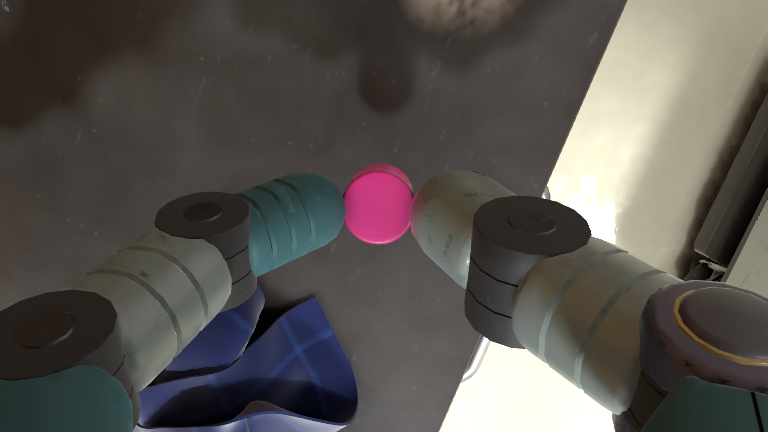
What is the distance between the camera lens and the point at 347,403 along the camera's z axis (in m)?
0.283

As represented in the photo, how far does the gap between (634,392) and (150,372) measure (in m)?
0.109

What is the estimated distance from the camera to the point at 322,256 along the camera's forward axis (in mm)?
276

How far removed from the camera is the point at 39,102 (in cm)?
26.7

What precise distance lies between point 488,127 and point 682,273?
85.3 cm

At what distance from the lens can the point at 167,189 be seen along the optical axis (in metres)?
0.273

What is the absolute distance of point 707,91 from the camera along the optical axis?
939 millimetres

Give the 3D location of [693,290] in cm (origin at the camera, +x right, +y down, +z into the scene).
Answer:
(6.7, 1.6, 13.5)

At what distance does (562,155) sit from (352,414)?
2.510 ft

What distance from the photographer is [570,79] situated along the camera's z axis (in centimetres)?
26.0

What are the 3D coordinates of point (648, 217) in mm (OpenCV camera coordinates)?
(415, 2, 975)

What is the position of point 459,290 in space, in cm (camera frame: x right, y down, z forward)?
(3.4, 3.3, 27.8)

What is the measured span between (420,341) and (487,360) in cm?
77.8

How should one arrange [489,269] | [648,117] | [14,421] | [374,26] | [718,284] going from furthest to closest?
[648,117] > [374,26] > [489,269] > [718,284] > [14,421]

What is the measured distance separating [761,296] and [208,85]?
21.6cm

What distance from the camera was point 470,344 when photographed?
0.282 metres

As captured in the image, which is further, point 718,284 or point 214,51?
point 214,51

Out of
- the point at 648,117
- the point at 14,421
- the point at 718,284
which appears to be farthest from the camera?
the point at 648,117

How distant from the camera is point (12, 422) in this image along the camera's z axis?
107 mm

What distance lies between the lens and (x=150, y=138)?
26.9cm

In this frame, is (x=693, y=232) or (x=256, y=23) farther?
(x=693, y=232)

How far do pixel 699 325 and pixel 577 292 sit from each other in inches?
1.09

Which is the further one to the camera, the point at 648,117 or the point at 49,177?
the point at 648,117
